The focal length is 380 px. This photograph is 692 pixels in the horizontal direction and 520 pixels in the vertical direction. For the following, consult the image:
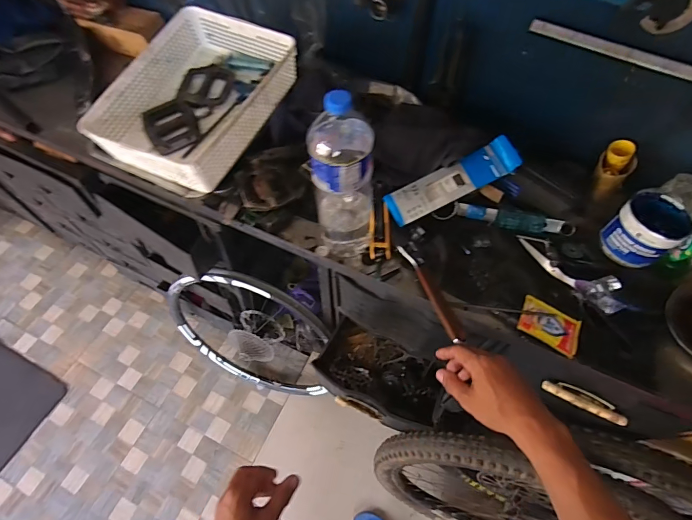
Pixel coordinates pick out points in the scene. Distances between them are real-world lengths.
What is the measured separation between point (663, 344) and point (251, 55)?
2.928 feet

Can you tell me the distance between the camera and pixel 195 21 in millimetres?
733

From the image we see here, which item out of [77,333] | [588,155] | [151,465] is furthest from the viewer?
[77,333]

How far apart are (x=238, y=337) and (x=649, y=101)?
1.066 meters

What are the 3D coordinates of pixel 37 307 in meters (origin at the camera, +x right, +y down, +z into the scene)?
(-1.189, 0.183, 1.473)

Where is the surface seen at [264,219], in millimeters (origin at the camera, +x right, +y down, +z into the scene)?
(-149, -74, 698)

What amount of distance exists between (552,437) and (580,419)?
1.360ft

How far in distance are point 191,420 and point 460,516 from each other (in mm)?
906

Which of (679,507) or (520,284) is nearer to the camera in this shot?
(520,284)

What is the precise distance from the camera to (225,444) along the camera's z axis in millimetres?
1259

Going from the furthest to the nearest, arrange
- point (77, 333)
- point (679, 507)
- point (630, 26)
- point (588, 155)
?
1. point (77, 333)
2. point (679, 507)
3. point (588, 155)
4. point (630, 26)

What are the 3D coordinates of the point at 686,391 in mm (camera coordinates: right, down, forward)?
(546, 211, 614)

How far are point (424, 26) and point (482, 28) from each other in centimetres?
11.2

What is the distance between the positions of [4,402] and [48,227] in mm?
722

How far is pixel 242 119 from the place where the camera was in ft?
2.102

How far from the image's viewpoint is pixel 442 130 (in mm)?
701

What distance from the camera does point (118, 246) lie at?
1.225 m

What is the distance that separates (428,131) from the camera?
2.306 ft

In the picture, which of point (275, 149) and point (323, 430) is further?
point (323, 430)

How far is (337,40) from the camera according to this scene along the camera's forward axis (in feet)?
2.544

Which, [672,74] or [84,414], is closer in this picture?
[672,74]

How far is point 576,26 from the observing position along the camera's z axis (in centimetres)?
58.7

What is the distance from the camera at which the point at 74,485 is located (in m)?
1.196
